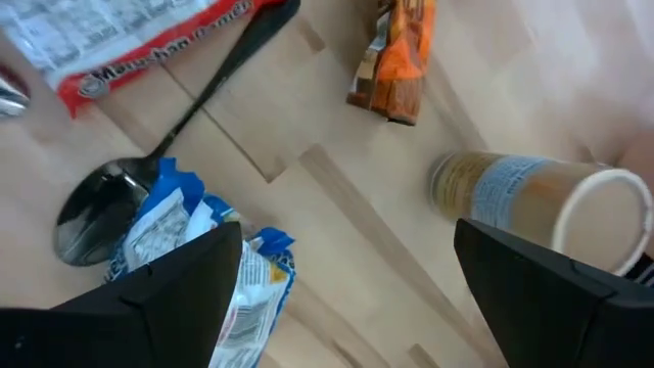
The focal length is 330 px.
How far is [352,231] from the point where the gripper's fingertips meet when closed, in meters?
0.137

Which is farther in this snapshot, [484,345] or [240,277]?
[484,345]

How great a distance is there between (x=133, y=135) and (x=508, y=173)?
0.721ft

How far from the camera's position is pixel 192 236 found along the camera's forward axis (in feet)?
0.568

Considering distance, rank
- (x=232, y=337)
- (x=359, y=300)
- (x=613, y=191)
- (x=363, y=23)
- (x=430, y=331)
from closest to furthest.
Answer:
(x=613, y=191) < (x=232, y=337) < (x=363, y=23) < (x=359, y=300) < (x=430, y=331)

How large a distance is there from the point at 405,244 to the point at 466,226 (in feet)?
0.494

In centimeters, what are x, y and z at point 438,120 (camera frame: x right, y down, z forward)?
(8.3, -4.6, 24.5)

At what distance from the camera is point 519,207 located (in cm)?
16.6

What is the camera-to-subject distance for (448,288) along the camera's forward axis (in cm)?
27.3

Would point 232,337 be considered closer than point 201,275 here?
No

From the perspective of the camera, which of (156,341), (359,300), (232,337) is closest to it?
(156,341)

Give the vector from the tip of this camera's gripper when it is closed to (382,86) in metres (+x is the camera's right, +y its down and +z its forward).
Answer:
(0.022, -0.073, 0.078)

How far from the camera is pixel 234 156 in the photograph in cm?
21.7

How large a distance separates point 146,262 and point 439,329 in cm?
23.4

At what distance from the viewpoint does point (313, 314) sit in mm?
250

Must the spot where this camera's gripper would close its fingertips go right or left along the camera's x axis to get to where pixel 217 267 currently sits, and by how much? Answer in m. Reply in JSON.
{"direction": "left", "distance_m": 0.039}

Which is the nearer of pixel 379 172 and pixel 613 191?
pixel 613 191

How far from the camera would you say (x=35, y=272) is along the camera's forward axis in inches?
7.93

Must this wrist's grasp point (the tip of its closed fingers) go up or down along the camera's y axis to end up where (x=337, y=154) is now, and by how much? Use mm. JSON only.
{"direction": "up", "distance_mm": 38}

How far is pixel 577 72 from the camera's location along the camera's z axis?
26.4 cm

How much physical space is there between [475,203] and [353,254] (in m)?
0.095

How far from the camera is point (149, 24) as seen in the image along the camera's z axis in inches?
6.65

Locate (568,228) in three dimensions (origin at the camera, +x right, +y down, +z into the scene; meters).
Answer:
(0.110, 0.021, 0.149)

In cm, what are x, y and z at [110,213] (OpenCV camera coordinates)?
(-13.1, 1.9, 20.1)

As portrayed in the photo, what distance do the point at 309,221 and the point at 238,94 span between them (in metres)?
0.097

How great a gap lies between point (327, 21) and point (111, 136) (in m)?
0.151

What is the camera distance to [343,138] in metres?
0.231
